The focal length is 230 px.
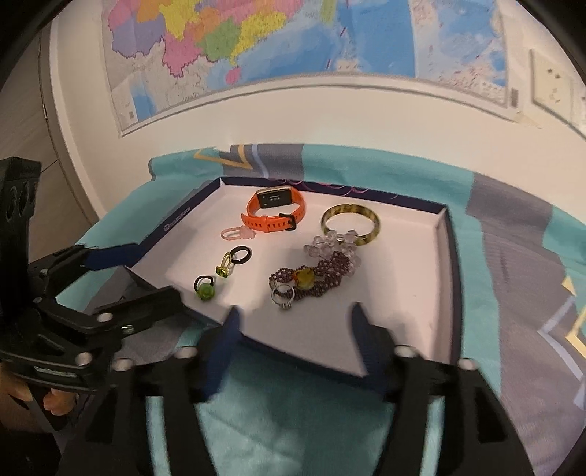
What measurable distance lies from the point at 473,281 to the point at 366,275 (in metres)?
0.107

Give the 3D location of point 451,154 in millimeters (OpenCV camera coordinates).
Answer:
(214, -135, 229)

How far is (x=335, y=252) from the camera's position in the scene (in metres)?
0.178

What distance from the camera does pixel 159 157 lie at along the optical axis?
1.479 feet

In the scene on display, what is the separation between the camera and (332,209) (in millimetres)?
238

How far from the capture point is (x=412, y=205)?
0.690 feet

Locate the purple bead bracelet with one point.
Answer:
(330,275)

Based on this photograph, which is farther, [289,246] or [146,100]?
[146,100]

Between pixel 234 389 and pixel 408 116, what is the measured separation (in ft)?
1.131

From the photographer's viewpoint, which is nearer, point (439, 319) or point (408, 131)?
point (439, 319)

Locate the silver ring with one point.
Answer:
[282, 298]

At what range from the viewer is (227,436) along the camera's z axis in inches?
4.04

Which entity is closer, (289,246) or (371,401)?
(371,401)

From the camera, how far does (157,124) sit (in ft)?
1.316

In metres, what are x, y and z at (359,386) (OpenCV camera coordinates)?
(0.039, 0.080, 0.114)

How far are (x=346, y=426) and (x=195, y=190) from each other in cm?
37.5

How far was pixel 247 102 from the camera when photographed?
0.993ft

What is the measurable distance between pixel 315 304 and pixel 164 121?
1.694ft

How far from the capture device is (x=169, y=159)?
432 millimetres
